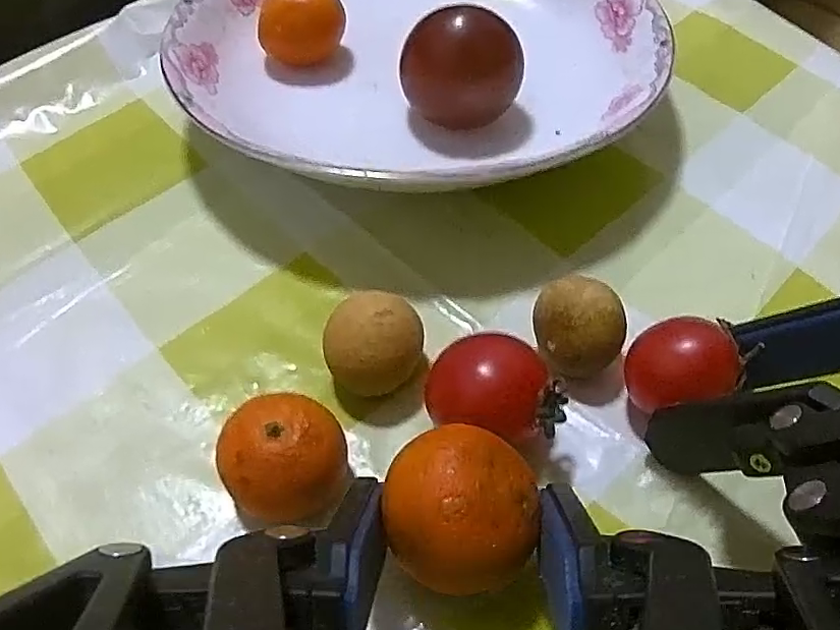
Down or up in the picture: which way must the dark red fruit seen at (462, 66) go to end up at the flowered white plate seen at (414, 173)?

down

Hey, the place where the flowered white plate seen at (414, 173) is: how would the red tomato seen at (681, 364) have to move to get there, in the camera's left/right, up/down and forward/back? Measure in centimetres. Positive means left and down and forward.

6.4, -4.9, 2.3

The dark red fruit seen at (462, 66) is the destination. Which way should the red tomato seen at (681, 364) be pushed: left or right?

left

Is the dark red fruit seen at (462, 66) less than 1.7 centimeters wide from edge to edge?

no

